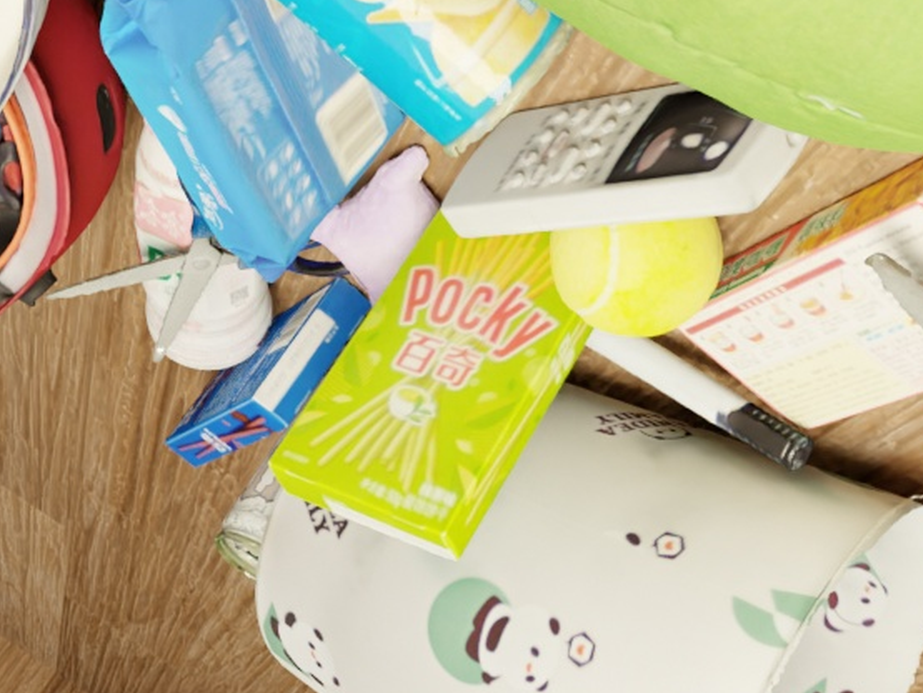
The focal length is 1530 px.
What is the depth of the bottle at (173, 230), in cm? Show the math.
Edge pixels: (134, 154), (267, 330)
True size across the view ≈ 10.9 cm
Size in pixels = √((267 - 134)² + (330 - 154)²) = 221 px
Depth = focal length × true size / size in pixels = 1530 × 10.9 / 221 = 75.5 cm
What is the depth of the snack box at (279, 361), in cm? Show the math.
Edge pixels: (347, 280), (191, 466)
True size across the view ≈ 13.4 cm
Size in pixels = √((347 - 191)² + (466 - 280)²) = 243 px
Depth = focal length × true size / size in pixels = 1530 × 13.4 / 243 = 84.4 cm
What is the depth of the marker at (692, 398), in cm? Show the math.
Edge pixels: (597, 330), (808, 458)
True size across the view ≈ 10.5 cm
Size in pixels = √((808 - 597)² + (458 - 330)²) = 247 px
Depth = focal length × true size / size in pixels = 1530 × 10.5 / 247 = 65.0 cm
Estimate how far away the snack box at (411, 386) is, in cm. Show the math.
Edge pixels: (546, 234), (371, 528)
True size across the view ≈ 13.9 cm
Size in pixels = √((546 - 371)² + (528 - 234)²) = 342 px
Depth = focal length × true size / size in pixels = 1530 × 13.9 / 342 = 62.2 cm
